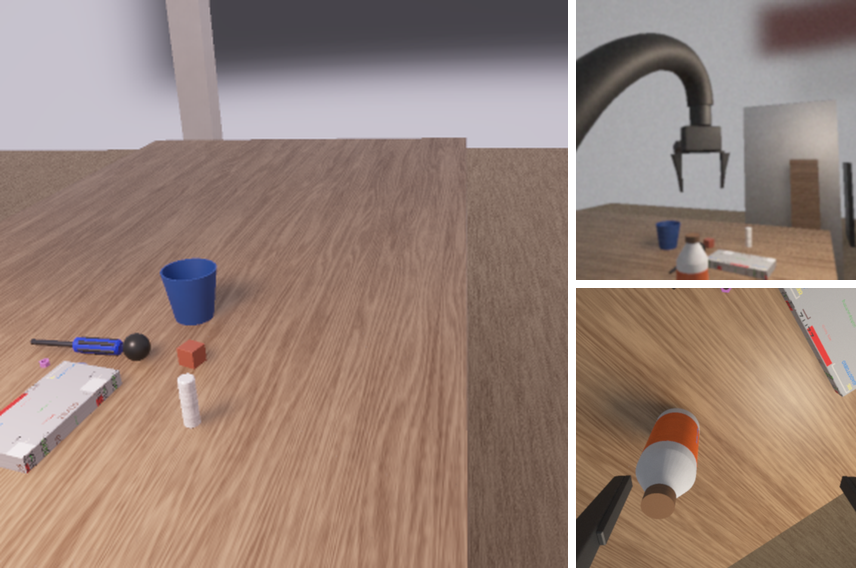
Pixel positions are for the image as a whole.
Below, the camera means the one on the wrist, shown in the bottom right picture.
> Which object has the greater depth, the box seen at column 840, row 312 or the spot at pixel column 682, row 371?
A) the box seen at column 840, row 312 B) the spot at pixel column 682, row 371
B) the spot at pixel column 682, row 371
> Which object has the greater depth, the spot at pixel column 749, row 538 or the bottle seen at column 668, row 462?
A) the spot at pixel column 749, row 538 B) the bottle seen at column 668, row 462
A) the spot at pixel column 749, row 538
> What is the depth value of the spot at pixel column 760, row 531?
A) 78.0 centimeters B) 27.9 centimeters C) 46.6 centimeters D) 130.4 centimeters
C) 46.6 centimeters
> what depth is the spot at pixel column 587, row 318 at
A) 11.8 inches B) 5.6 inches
A) 11.8 inches
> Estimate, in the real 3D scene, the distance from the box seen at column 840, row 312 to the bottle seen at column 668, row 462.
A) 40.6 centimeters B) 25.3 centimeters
B) 25.3 centimeters
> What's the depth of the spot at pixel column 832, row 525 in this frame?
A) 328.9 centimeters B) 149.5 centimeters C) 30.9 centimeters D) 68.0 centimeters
B) 149.5 centimeters
